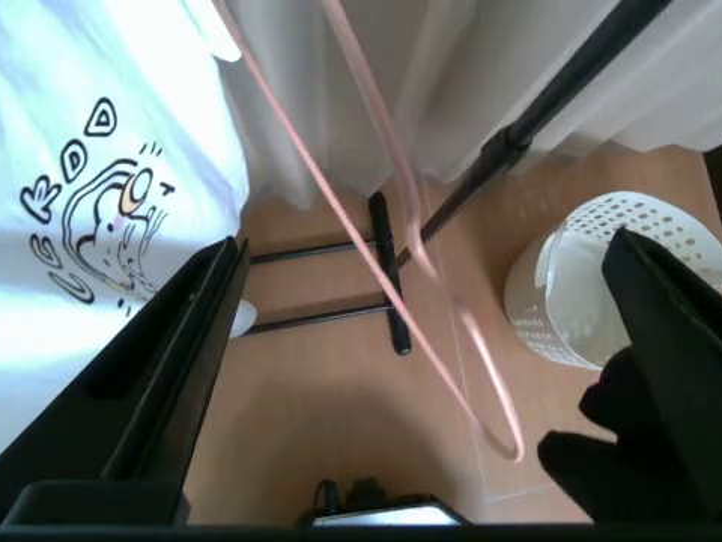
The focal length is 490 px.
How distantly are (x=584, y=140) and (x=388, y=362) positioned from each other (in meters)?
0.72

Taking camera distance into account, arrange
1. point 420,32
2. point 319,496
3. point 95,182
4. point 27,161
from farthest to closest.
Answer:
point 319,496 → point 420,32 → point 95,182 → point 27,161

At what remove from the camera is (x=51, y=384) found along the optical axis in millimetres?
374

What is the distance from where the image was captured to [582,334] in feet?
4.01

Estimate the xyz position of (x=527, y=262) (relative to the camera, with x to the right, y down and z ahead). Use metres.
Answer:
(0.361, -0.018, 1.045)

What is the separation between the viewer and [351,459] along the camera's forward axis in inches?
44.57

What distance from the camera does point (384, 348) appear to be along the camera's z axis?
1183 mm

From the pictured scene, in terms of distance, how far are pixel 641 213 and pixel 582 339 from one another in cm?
36.0

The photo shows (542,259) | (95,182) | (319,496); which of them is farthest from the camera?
(319,496)

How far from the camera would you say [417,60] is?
2.157ft

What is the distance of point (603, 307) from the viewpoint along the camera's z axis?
48.59 inches

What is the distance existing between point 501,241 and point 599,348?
0.36 m

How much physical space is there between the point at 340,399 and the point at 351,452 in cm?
12.1

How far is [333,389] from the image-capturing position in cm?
115.9

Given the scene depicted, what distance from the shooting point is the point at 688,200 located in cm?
131.9

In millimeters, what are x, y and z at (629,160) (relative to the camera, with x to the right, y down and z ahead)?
(754, -311, 1330)

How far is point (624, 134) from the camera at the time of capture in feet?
3.96

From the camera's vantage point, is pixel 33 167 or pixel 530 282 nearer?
pixel 33 167

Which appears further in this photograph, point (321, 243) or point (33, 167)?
point (321, 243)

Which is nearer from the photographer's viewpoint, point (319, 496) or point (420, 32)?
point (420, 32)

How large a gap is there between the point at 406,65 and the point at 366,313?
663mm

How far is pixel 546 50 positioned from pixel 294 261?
74.4 cm

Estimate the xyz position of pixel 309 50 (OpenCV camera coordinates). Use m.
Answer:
(-0.066, -0.284, 0.638)
